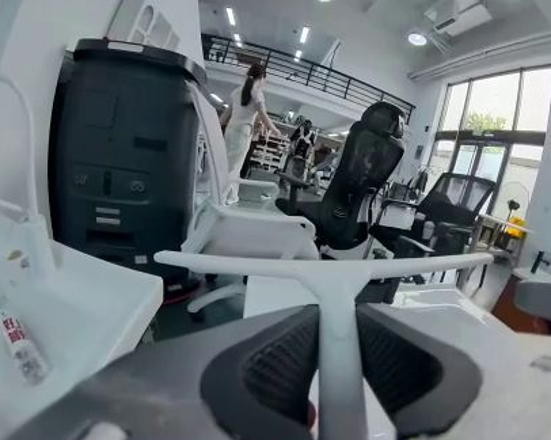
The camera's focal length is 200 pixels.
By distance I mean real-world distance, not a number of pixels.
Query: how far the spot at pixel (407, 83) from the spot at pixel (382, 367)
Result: Around 7.05 m
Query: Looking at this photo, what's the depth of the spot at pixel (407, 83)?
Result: Around 4.42 m
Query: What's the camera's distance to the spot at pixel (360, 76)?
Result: Around 4.65 m
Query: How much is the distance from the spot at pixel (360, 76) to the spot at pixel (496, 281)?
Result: Around 5.86 m
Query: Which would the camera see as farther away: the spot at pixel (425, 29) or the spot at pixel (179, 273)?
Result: The spot at pixel (425, 29)
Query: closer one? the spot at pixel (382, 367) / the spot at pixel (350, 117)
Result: The spot at pixel (382, 367)
